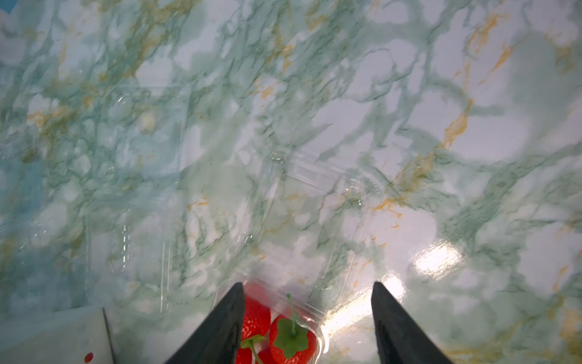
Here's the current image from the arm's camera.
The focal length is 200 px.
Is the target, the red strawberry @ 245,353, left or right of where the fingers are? Left
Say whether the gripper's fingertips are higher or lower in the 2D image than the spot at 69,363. Higher
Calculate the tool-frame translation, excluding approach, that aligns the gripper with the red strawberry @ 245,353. Left: 4.5 centimeters, down: 10.2 centimeters
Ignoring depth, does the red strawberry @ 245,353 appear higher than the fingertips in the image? No
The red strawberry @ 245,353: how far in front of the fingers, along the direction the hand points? 2.4 centimeters
